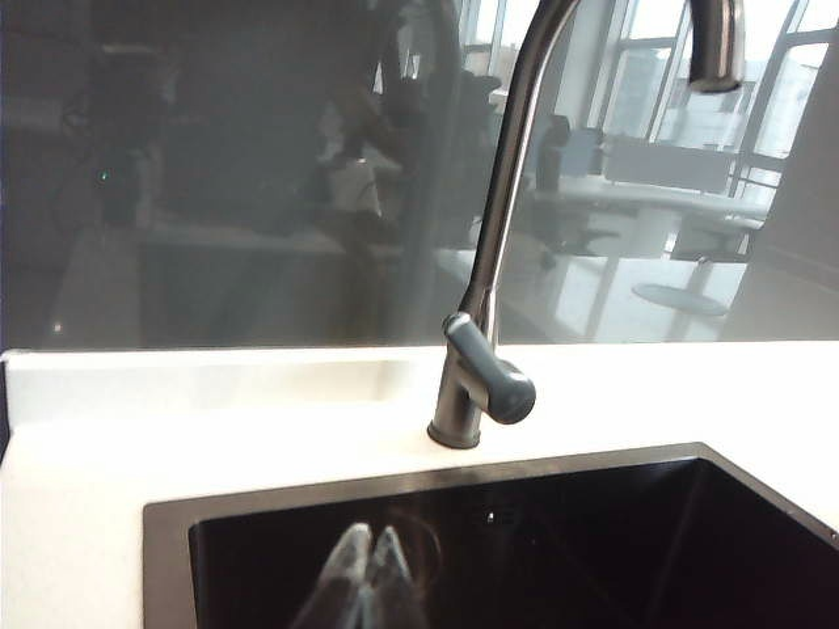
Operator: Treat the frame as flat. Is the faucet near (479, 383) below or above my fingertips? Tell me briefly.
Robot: The faucet near (479, 383) appears above the fingertips in the frame.
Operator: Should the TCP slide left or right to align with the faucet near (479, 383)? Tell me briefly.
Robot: Right, judging by the image.
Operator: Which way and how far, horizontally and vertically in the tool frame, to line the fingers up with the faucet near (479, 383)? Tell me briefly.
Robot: It's 4.2 centimeters to the right and 17.8 centimeters down.
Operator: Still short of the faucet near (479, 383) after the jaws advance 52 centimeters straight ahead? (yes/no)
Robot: no
